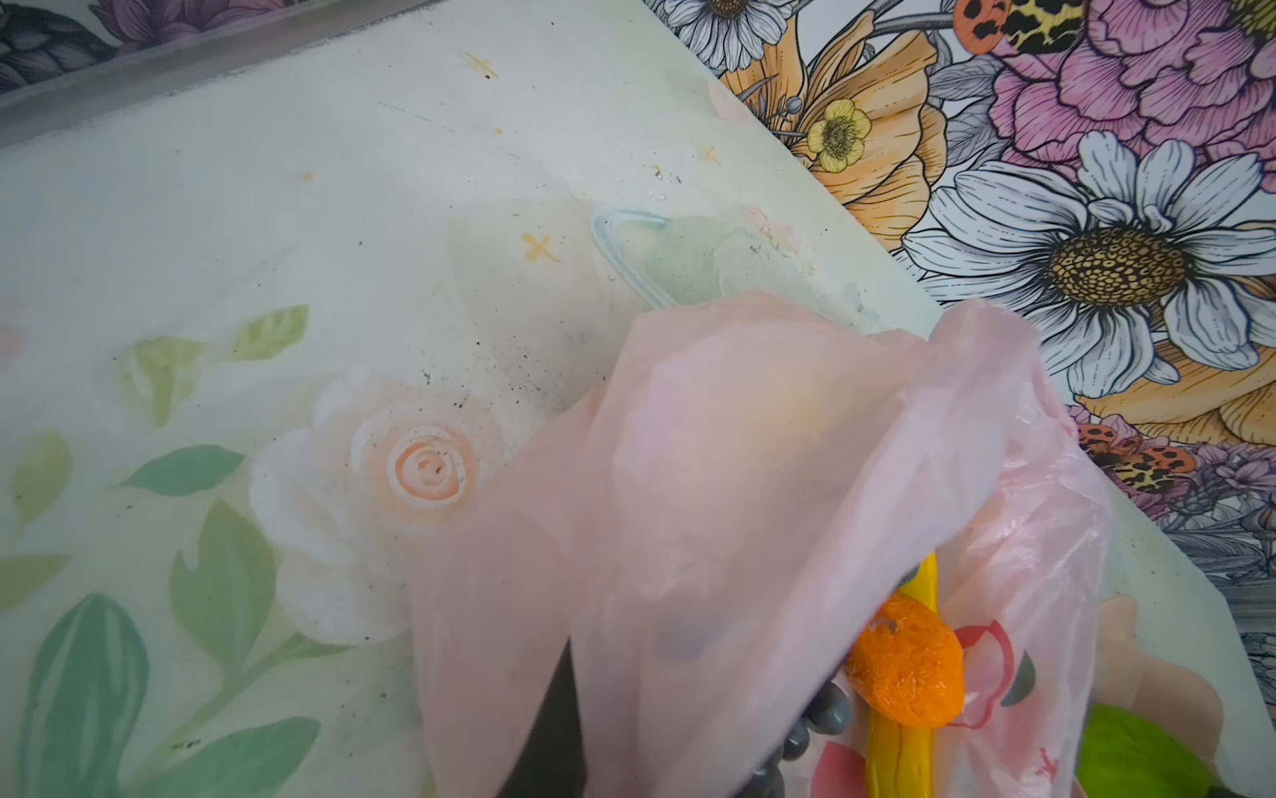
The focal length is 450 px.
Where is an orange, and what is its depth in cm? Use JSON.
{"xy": [906, 674], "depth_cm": 20.5}
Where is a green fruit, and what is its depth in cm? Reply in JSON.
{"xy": [1132, 760], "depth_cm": 28.0}
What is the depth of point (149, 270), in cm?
16.6
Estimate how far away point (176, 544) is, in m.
0.142
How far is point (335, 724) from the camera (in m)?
0.144
